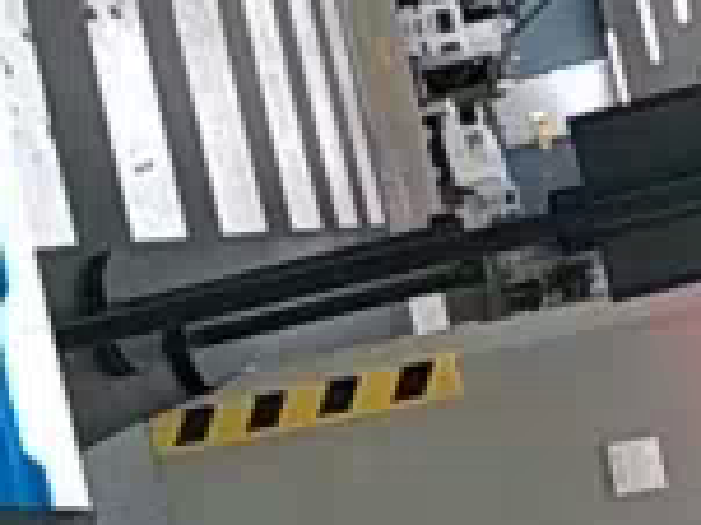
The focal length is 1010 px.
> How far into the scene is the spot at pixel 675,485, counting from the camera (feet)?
7.8ft
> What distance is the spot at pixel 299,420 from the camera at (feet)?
8.4ft
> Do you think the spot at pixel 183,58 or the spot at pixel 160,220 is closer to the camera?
the spot at pixel 160,220
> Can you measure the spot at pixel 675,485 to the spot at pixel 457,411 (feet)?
1.8ft
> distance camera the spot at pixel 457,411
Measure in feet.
8.1ft
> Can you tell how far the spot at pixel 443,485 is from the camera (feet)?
8.2ft
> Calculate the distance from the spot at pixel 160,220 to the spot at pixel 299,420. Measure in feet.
2.6ft
